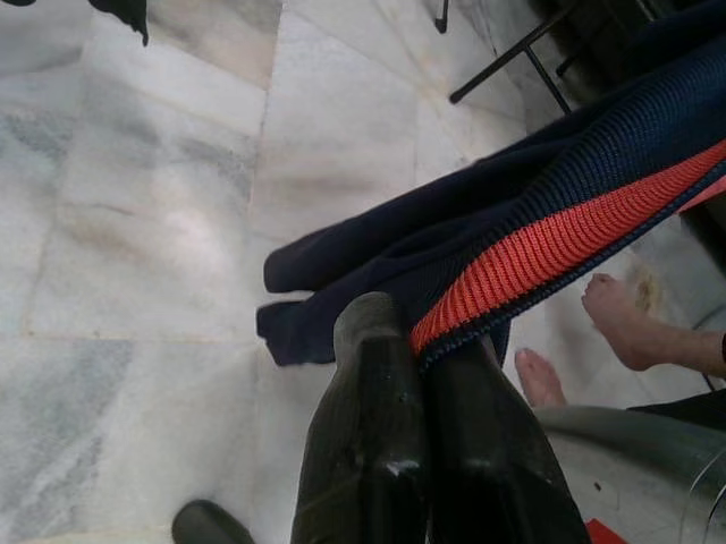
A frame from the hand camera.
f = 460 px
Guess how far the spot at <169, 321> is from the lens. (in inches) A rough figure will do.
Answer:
about 26 in
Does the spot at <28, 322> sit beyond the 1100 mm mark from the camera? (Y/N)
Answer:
N
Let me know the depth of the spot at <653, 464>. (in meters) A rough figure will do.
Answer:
about 0.27 m
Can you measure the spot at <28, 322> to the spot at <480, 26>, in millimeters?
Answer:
about 1161 mm
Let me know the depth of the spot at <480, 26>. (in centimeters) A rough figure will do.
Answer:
about 117 cm
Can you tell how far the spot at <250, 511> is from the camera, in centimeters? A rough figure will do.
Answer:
about 61 cm
